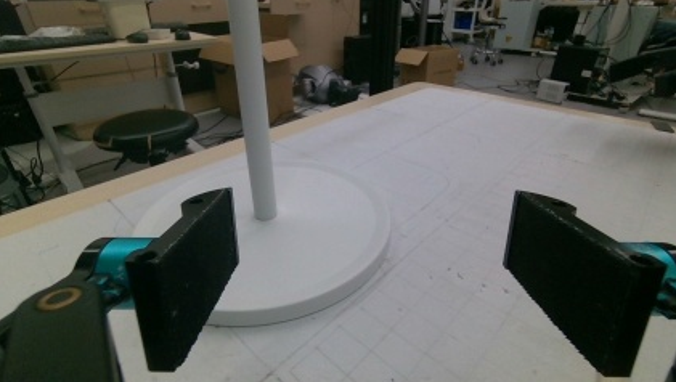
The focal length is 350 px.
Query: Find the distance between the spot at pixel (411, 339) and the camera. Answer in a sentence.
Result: That's 20.0 centimeters.
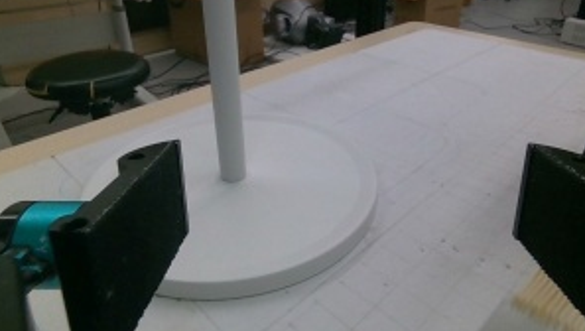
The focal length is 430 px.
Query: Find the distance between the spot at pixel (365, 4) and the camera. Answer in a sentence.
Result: That's 202.8 centimeters.
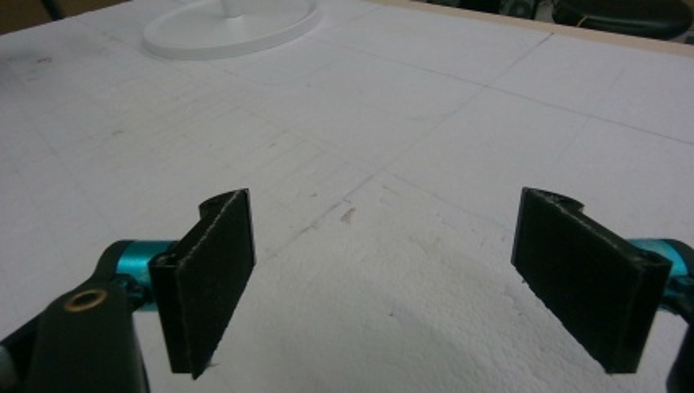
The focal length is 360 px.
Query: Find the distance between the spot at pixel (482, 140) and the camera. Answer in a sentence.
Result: That's 21.8 centimeters.
